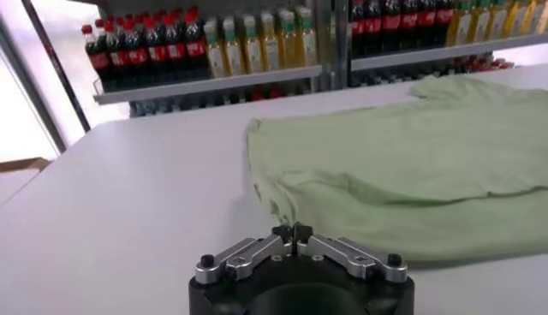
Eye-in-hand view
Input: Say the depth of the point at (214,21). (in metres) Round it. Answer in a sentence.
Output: Along the camera's viewing axis, the point at (214,21) is 1.05 metres out.
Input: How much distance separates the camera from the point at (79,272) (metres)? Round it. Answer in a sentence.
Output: The camera is separated from the point at (79,272) by 0.27 metres.
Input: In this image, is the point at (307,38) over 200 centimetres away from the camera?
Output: No.
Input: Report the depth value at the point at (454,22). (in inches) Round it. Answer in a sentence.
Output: The point at (454,22) lies at roughly 43 inches from the camera.
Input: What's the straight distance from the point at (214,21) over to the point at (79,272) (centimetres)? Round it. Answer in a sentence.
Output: Going straight from the point at (214,21) to the point at (79,272) covers 100 centimetres.
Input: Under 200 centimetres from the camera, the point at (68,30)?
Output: Yes.
